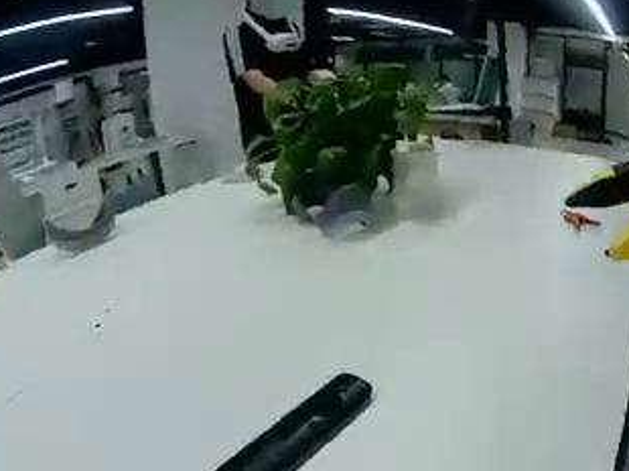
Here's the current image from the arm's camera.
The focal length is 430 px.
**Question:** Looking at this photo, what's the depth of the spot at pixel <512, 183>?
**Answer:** about 95.8 centimeters

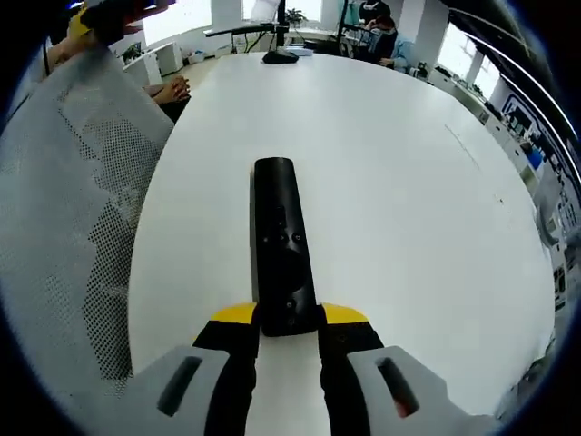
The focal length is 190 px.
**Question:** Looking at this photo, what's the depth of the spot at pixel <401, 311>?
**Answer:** about 12.4 centimeters

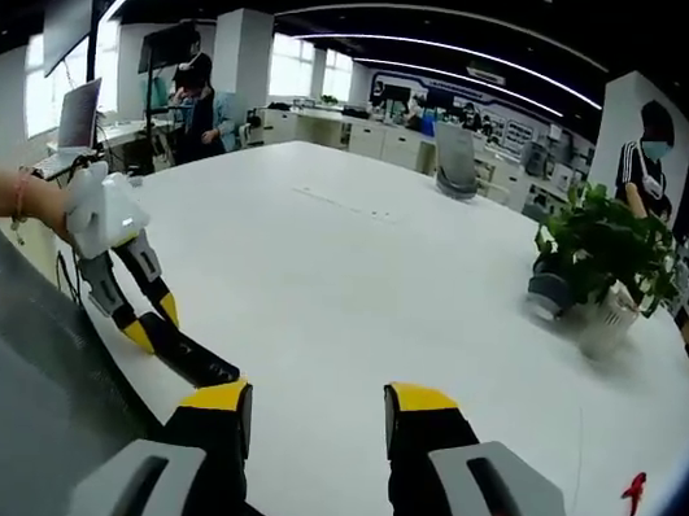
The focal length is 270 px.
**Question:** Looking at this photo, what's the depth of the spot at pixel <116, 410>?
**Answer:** about 17.3 centimeters

